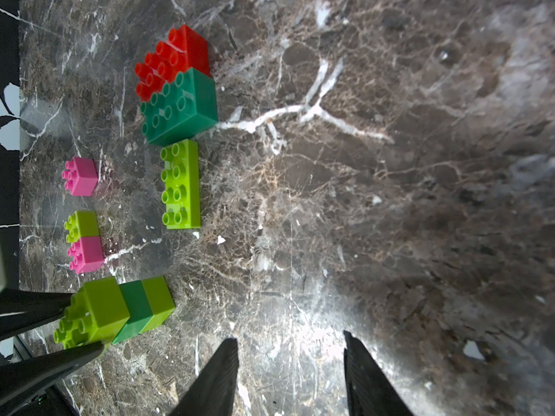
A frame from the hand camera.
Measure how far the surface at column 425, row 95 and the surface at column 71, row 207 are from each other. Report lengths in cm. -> 44.2 centimetres
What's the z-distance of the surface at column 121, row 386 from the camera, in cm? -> 26.0 centimetres
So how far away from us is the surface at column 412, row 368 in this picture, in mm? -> 101 millimetres
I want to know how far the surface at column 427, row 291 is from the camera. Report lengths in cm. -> 9.8 centimetres
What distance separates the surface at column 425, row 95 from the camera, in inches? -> 4.0 inches
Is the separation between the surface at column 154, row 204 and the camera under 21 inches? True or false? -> true
